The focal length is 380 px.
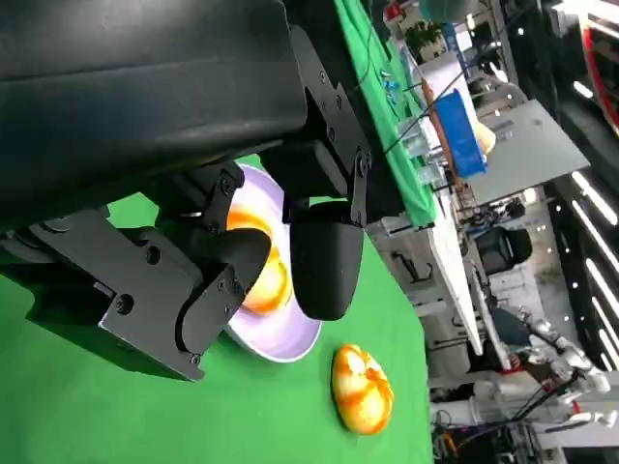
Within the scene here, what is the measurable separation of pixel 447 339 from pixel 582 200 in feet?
8.77

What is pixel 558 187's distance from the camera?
458.2 centimetres

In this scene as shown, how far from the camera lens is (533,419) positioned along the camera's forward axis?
2.32 metres

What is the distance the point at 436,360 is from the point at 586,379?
120.6 cm

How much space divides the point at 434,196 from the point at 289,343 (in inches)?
36.28

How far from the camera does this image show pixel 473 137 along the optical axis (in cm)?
102.6

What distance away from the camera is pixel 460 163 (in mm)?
1059

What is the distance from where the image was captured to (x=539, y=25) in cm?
522.3

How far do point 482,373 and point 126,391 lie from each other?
2.85m

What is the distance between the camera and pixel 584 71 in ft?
16.99

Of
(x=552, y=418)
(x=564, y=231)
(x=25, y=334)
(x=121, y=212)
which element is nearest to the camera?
(x=25, y=334)

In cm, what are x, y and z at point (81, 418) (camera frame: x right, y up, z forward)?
(-12.3, -9.8, 19.8)

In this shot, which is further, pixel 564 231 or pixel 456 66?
pixel 564 231

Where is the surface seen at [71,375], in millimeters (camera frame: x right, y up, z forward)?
(-130, -76, 201)

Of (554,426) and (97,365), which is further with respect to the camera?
(554,426)

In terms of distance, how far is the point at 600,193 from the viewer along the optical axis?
4.37 metres

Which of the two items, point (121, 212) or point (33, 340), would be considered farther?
point (121, 212)

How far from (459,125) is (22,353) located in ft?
3.48

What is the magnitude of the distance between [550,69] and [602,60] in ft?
1.98

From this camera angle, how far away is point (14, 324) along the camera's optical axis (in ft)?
0.61

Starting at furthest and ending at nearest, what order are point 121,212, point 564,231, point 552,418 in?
point 564,231
point 552,418
point 121,212

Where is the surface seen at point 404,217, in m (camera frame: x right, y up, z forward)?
(0.249, 0.043, 1.059)

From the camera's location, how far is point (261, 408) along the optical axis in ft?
1.06
